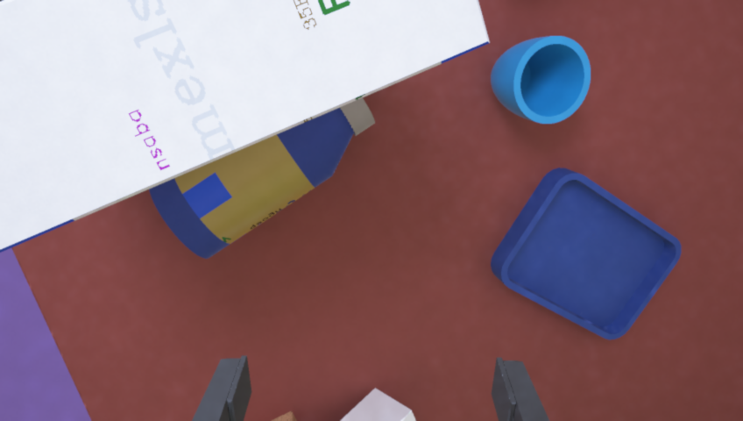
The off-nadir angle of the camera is 22°.
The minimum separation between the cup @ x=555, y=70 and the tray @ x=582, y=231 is 5 centimeters.
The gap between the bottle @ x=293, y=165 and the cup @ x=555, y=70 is 8 centimeters.
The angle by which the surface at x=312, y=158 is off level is 14°.
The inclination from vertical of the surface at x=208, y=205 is 83°.
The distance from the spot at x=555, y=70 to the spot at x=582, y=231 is 13 centimeters.
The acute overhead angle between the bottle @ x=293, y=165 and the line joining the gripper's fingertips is 32°.
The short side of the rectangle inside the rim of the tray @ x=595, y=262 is 8 centimeters.
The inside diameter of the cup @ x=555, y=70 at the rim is 4 centimeters.
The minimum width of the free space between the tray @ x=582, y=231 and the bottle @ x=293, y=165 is 14 centimeters.
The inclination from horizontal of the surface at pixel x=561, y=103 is 87°.
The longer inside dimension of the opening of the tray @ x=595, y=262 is 12 centimeters.
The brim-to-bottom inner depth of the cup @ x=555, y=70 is 5 centimeters.
